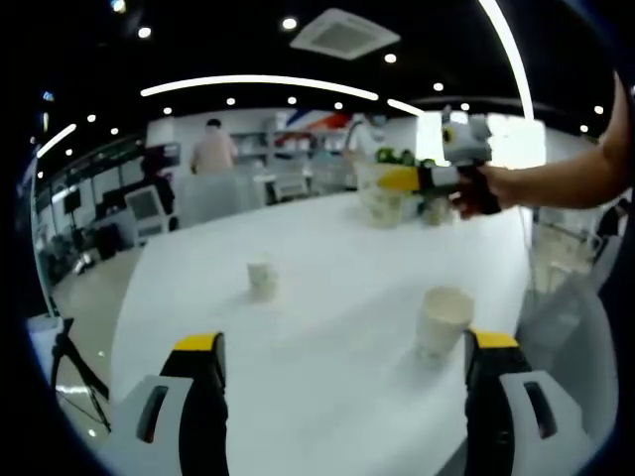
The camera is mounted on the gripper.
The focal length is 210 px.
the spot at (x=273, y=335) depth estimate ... 315 mm
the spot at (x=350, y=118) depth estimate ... 5771 mm
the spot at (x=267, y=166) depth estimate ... 4813 mm
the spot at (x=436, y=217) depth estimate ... 805 mm
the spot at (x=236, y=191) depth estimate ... 1034 mm
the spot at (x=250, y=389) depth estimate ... 217 mm
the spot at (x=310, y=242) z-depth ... 675 mm
